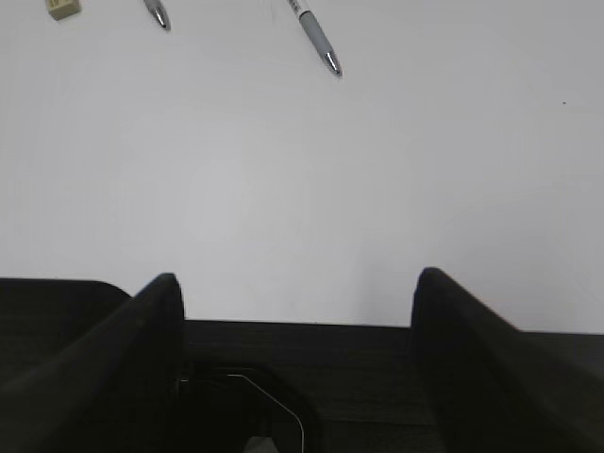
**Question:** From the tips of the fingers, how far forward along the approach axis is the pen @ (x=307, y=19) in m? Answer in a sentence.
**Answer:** That'd be 0.278 m.

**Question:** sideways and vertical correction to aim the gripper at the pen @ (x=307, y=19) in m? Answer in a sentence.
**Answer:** Slide 0.012 m right and 0.058 m up.

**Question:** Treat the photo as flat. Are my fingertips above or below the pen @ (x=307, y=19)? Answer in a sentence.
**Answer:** The fingertips appear below the pen @ (x=307, y=19) in the photo.

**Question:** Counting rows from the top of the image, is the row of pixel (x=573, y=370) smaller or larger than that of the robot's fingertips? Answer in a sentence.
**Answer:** The row number is larger for pixel (x=573, y=370).

